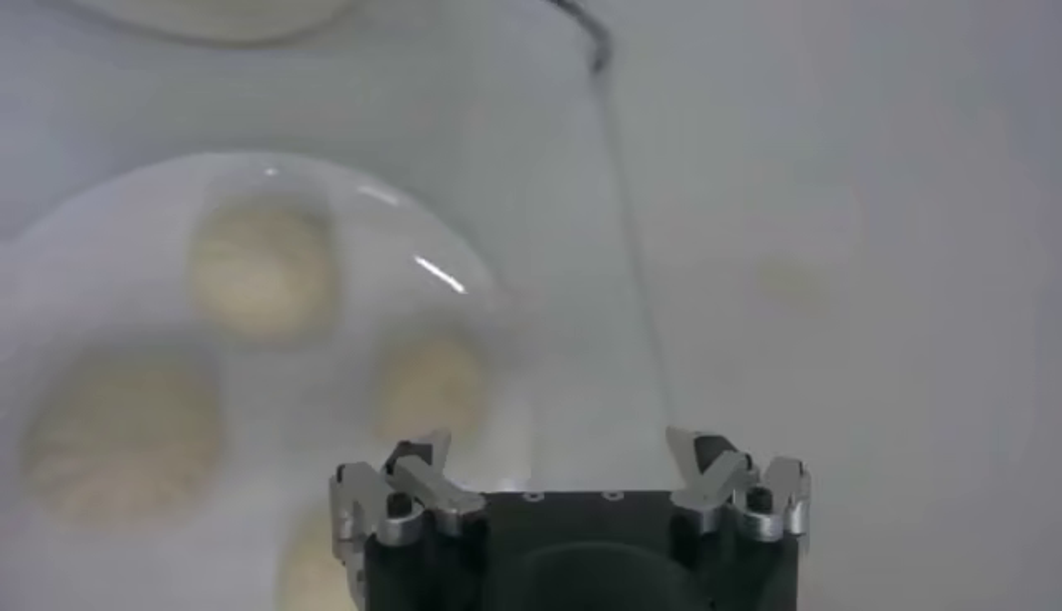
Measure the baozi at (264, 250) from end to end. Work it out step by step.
Physical size: about 8.7 cm
Endpoints: (264, 198), (264, 341)
Apparent size = 341 - 198 = 143 px
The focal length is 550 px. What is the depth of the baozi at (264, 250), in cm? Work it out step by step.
Depth = focal length * physical size / apparent size = 550 * 8.7 / 143 = 33.5 cm
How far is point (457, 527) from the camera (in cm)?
14.6
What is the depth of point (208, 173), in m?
0.315
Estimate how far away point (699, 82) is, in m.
0.446
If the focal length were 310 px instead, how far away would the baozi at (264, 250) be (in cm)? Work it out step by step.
Depth = focal length * physical size / apparent size = 310 * 8.7 / 143 = 18.9 cm
